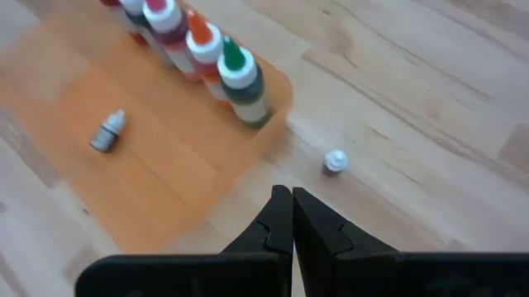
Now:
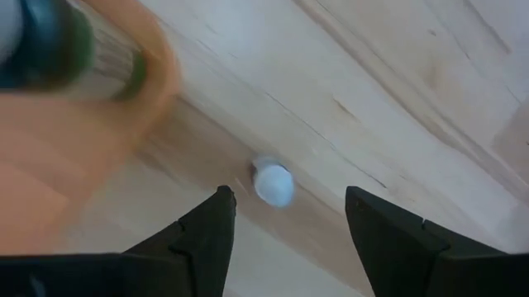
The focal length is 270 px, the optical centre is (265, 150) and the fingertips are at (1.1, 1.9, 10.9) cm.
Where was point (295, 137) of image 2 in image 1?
[350, 149]
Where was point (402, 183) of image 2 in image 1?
[429, 181]
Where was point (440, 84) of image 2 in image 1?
[442, 118]
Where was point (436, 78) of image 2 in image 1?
[438, 115]
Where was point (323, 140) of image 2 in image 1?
[368, 152]
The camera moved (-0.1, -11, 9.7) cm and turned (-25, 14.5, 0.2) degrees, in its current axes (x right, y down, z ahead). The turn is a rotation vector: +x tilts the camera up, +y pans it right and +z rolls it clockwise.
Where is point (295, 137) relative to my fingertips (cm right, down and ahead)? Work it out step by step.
Match in image 1: (350, 149)
Lens distortion: small
Corrected for the turn = (350, 149) rotated by (25, -14.5, -0.2) degrees = (283, 25)
Disparity in y = 25 - 137 = -112 px
Pixels from centre = 25 - 150 = -125 px
Depth = (focal length * move down - pixels from centre * move ahead) / disparity = (270 * (-11) - (-125) * 9.7) / (-112) = (-2970 - (-1212.5)) / (-112) = -1757.5 / (-112) = 15.7 cm
Right of the camera = (x - centre x) * depth / focal length = (295 - 265) * 15.7 / 270 = 1.7 cm
Down from the camera = (y - centre y) * depth / focal length = (137 - 150) * 15.7 / 270 = -0.8 cm
From the fingertips = (right, down, depth) - fingertips = (1.7, -0.8, 15.7) - (1.1, 1.9, 10.9) = (0.6, -2.7, 4.8) cm
Would closing now pinch that exact spot? no
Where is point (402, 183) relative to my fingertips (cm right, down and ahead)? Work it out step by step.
Match in image 1: (429, 181)
Lens distortion: small
Corrected for the turn = (429, 181) rotated by (25, -14.5, -0.2) degrees = (351, 62)
Disparity in y = 62 - 183 = -121 px
Pixels from centre = 62 - 150 = -88 px
Depth = (focal length * move down - pixels from centre * move ahead) / disparity = (270 * (-11) - (-88) * 9.7) / (-121) = (-2970 - (-853.6)) / (-121) = -2116.4 / (-121) = 17.5 cm
Right of the camera = (x - centre x) * depth / focal length = (402 - 265) * 17.5 / 270 = 8.9 cm
Down from the camera = (y - centre y) * depth / focal length = (183 - 150) * 17.5 / 270 = 2.1 cm
From the fingertips = (right, down, depth) - fingertips = (8.9, 2.1, 17.5) - (1.1, 1.9, 10.9) = (7.8, 0.2, 6.6) cm
Would closing now pinch that exact spot? no
